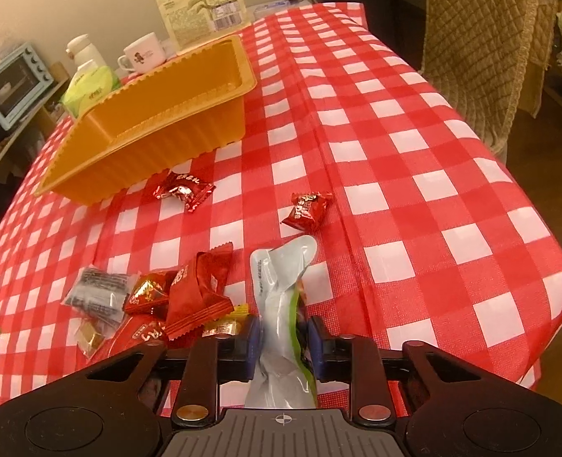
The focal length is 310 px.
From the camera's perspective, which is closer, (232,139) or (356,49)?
(232,139)

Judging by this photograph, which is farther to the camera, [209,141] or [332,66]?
[332,66]

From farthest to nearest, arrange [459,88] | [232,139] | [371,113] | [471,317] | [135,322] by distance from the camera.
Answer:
[459,88] > [232,139] > [371,113] > [135,322] > [471,317]

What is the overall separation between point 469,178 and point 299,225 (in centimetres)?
13.9

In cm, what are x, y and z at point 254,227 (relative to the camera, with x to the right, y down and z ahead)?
(-2.0, -0.1, 23.7)

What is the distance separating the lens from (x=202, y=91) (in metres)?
0.417

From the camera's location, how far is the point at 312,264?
20.3cm

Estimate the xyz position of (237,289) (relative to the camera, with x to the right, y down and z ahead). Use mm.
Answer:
(-30, 41, 208)

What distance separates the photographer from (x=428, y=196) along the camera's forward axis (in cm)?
20.9

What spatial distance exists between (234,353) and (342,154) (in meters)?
0.203

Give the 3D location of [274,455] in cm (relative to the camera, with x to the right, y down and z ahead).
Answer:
(-0.1, 3.9, 4.3)

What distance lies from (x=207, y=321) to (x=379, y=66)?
0.351 metres

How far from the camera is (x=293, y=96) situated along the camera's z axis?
337mm

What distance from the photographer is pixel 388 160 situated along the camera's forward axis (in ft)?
0.787

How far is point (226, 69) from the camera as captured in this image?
0.401 meters

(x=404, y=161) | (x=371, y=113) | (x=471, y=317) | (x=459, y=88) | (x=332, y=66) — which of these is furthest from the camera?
(x=459, y=88)

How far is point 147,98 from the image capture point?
0.410 meters

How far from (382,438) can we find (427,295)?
0.452 ft

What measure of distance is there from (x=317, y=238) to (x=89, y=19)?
1565mm

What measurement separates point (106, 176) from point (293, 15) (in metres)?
0.547

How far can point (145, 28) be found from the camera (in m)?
1.111

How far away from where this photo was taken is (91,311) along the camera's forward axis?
21.1 cm

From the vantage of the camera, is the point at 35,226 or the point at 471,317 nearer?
the point at 471,317
